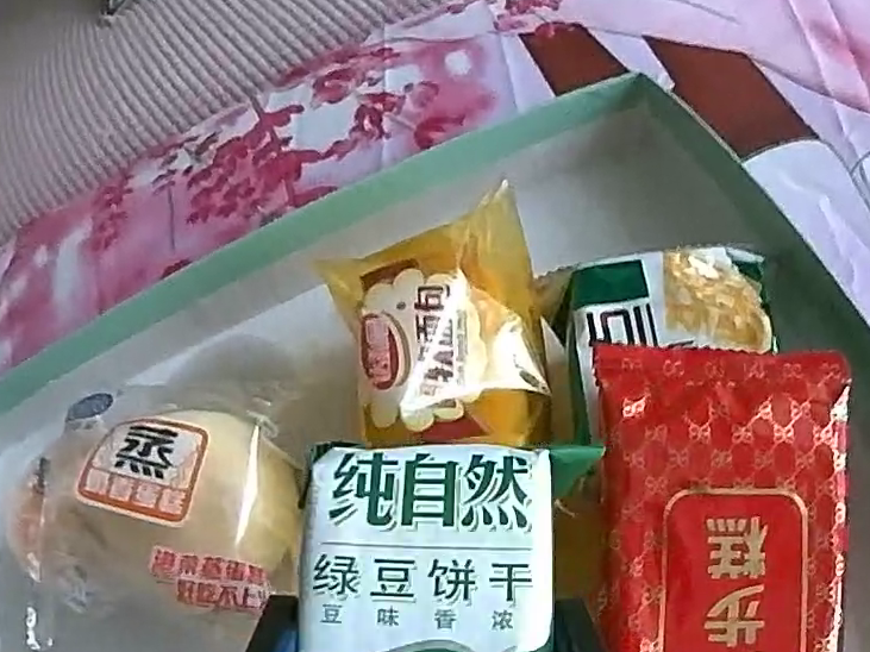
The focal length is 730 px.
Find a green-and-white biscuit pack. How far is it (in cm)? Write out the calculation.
Pixel: (423, 633)
Edges: (300, 627), (551, 636)
Apparent size = sqrt((551 - 300)**2 + (636 - 627)**2) = 251 px
Physical size ~ 3.9 cm
Depth = focal length * physical size / apparent size = 730 * 3.9 / 251 = 11.3 cm
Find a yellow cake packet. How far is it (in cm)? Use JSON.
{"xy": [440, 336], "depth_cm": 16.8}
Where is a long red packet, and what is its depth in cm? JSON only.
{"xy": [726, 550], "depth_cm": 14.4}
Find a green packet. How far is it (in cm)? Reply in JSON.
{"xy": [678, 312], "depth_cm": 17.3}
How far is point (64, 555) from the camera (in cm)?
18.0
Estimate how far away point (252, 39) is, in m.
0.350
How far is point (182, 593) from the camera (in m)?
0.168
